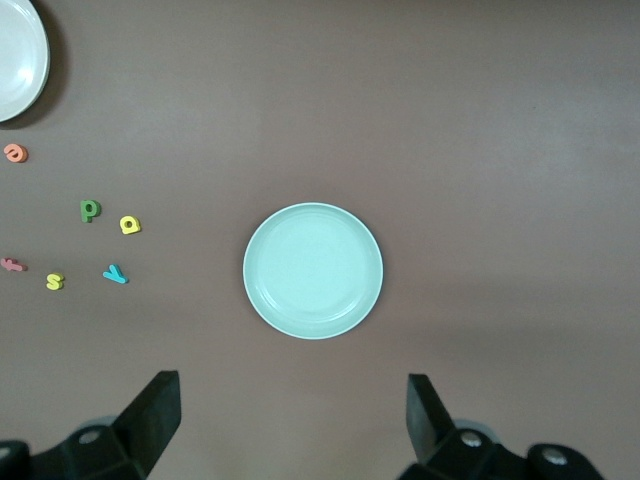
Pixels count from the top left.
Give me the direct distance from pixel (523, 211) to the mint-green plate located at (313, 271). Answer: Estimated: 0.314 m.
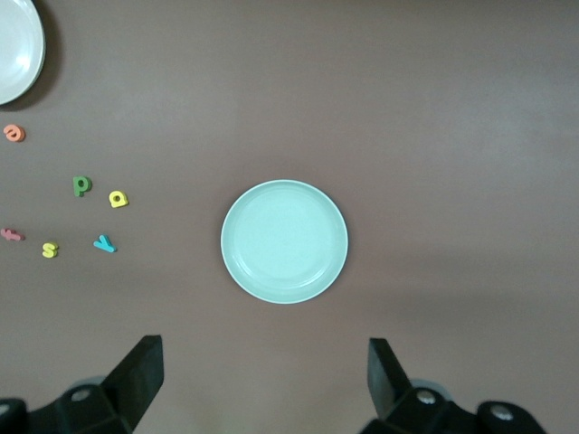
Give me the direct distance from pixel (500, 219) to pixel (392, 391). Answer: Estimated: 0.537 m.
